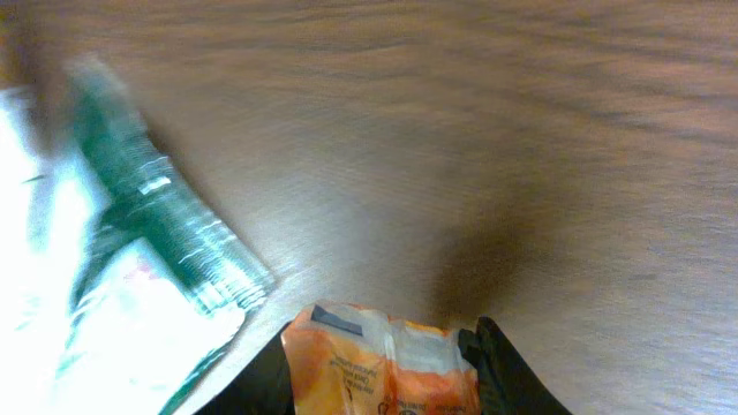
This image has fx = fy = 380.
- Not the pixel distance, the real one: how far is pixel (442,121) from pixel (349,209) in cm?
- 4.0 centimetres
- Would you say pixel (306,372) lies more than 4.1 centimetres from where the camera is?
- Yes
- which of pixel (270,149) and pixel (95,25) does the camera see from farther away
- Pixel (95,25)
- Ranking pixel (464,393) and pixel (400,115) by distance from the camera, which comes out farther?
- Pixel (400,115)
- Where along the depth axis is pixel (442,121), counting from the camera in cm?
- 9.9 centimetres
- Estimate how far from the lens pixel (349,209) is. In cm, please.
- 11.9 centimetres
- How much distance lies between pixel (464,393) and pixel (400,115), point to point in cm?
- 7.0 centimetres
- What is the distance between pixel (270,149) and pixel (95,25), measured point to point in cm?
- 11.8 centimetres
